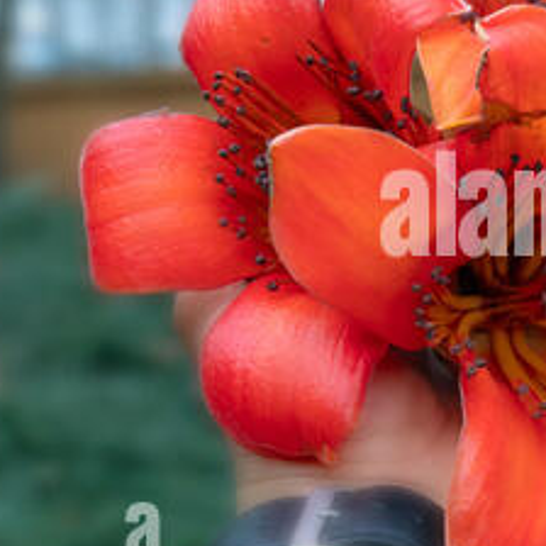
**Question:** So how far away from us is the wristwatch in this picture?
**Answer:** 14.5 inches

